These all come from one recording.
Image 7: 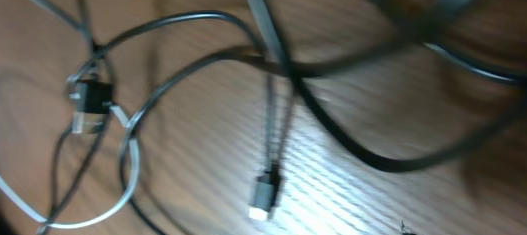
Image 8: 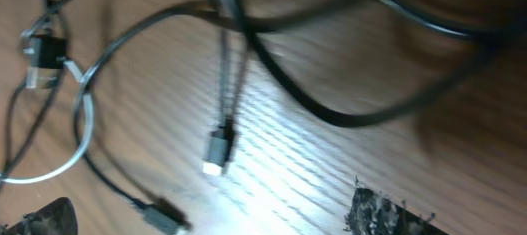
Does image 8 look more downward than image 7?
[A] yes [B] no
[A]
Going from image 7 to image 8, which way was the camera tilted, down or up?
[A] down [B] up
[A]
